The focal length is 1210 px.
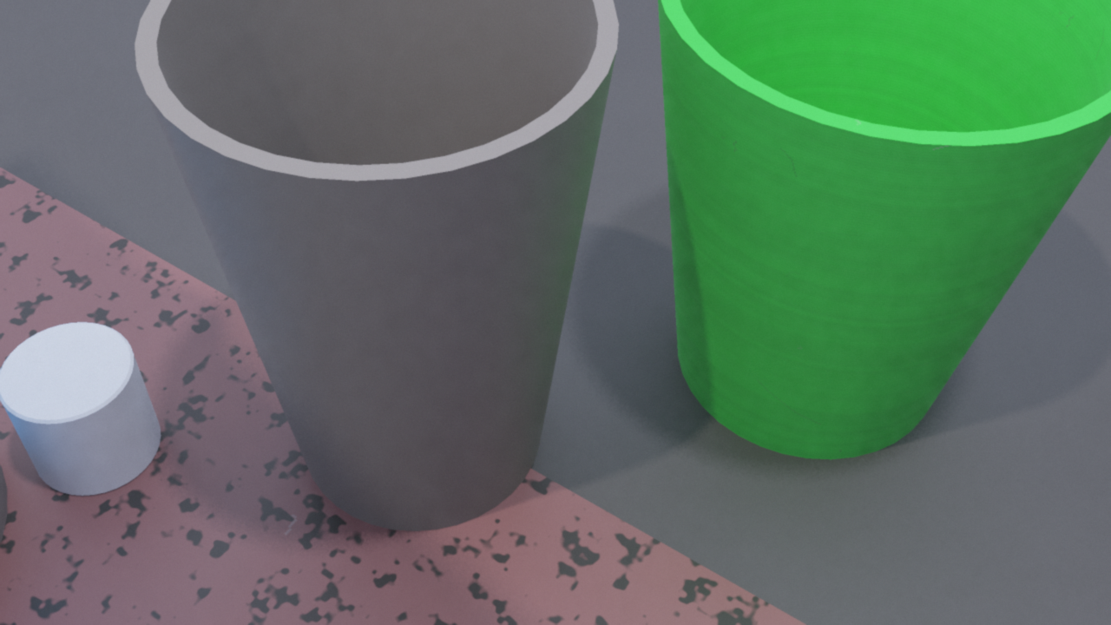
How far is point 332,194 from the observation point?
156 mm

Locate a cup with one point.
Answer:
(394, 259)

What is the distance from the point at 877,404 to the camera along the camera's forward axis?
232 mm

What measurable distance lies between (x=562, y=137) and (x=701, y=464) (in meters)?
0.103

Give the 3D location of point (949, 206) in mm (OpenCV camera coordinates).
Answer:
(59, -16, 183)

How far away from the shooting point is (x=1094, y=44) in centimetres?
20.9

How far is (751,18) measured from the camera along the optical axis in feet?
0.779

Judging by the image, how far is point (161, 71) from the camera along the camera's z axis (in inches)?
6.71

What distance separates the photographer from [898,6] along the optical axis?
24.0cm

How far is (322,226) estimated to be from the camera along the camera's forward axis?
0.162 metres

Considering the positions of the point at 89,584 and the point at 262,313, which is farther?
the point at 89,584

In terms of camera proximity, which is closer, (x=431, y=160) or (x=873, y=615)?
(x=431, y=160)

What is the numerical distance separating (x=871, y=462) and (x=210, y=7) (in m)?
0.154

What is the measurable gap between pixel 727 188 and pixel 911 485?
0.276 feet

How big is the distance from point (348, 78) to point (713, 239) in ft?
0.233

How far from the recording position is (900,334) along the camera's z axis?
0.695 feet

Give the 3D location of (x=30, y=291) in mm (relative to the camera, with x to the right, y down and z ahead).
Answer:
(-119, -5, 274)

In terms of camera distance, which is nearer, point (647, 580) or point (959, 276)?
point (959, 276)
